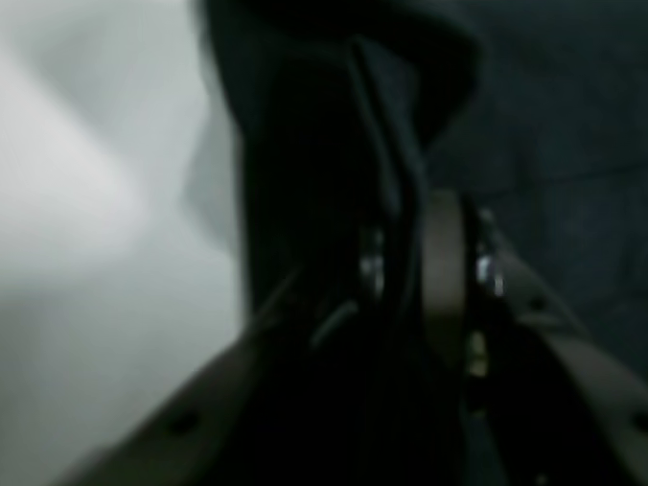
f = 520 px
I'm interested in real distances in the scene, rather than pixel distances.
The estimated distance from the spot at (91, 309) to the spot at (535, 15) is 15.8 centimetres.
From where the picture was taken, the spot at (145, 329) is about 16.2 centimetres away.
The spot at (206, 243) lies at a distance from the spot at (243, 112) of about 4.0 centimetres.
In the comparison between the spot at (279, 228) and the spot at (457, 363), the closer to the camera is the spot at (457, 363).
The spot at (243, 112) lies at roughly 14.4 centimetres from the camera.
